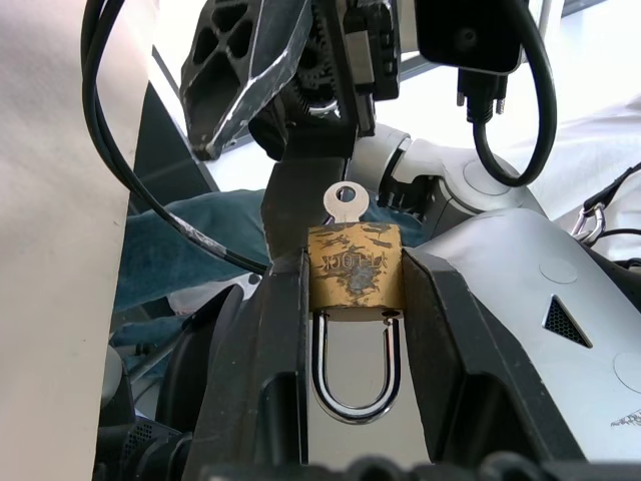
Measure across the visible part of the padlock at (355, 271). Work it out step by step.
True size ~ 6.3 cm
Edge pixels: (353, 183), (361, 423)
Apparent size = sqrt((361 - 353)**2 + (423 - 183)**2) = 240 px
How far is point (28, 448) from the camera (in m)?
0.165
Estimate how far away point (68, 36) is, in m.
0.309
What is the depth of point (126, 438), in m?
0.299
